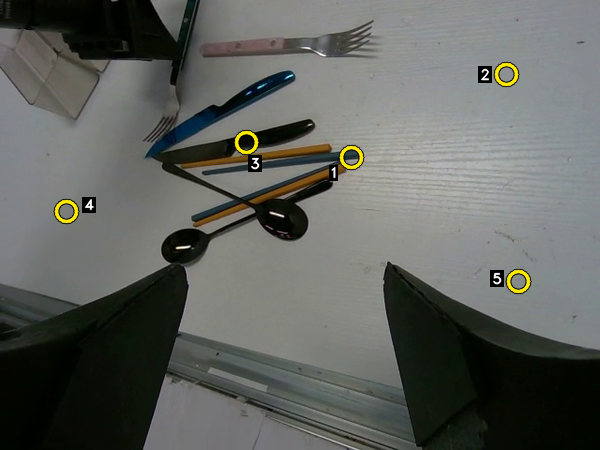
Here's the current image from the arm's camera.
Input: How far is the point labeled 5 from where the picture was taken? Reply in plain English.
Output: Maybe 11.4 inches.
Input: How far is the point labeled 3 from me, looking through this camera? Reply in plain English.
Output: It's 15.9 inches away.
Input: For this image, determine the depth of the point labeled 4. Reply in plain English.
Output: Approximately 20.7 inches.
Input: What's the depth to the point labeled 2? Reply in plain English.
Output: Its depth is about 11.9 inches.
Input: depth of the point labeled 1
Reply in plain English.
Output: I'd say 13.8 inches.
